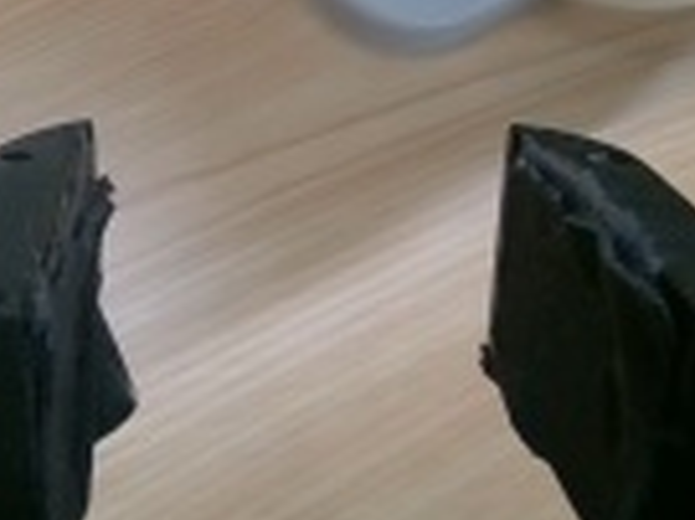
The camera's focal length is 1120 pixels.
The spot at (275, 69) and the spot at (661, 265) differ in depth, and the closer of them is the spot at (661, 265).
The spot at (630, 136) and the spot at (316, 352) differ in depth, and the closer of them is the spot at (316, 352).
The spot at (275, 270) and the spot at (692, 131) differ in depth, and the closer of them is the spot at (275, 270).
Relative to the camera, the spot at (285, 90) sits at a depth of 22 centimeters.
A string stretched from the spot at (630, 136) to the spot at (275, 69) would measure 8 centimeters.
